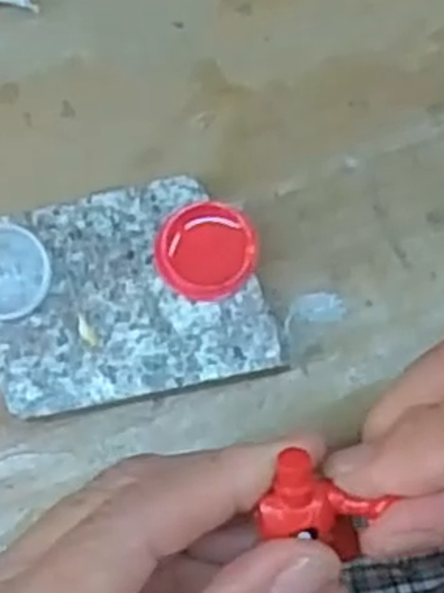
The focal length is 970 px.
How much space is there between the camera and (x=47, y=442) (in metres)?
0.290

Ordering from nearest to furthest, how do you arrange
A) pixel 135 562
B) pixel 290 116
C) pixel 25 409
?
1. pixel 135 562
2. pixel 25 409
3. pixel 290 116

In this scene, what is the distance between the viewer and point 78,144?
306 millimetres

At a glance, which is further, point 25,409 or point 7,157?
point 7,157

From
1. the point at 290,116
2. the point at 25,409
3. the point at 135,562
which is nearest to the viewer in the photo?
the point at 135,562

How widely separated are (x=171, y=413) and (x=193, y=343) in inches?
1.06

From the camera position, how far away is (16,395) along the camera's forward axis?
27.5 centimetres

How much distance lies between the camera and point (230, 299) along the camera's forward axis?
27.6cm

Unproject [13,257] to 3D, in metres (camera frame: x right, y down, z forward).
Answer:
(-0.061, -0.011, 0.281)

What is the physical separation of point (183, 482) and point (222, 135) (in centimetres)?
14.0

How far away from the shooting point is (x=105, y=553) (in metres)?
0.186

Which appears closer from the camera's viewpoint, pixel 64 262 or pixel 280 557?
pixel 280 557

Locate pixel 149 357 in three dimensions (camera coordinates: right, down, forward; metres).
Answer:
(-0.021, 0.017, 0.275)

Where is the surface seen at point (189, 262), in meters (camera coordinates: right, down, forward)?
(-0.009, -0.010, 0.274)

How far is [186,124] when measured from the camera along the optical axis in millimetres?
305

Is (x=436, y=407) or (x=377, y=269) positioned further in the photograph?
(x=377, y=269)

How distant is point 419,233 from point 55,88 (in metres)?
0.122

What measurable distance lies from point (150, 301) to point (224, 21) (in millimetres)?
95

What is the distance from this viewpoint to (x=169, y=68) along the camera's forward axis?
0.309 metres

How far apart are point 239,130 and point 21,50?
75 mm

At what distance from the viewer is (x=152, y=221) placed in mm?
282

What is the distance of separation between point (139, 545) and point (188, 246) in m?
0.108

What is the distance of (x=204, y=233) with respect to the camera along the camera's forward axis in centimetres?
27.4
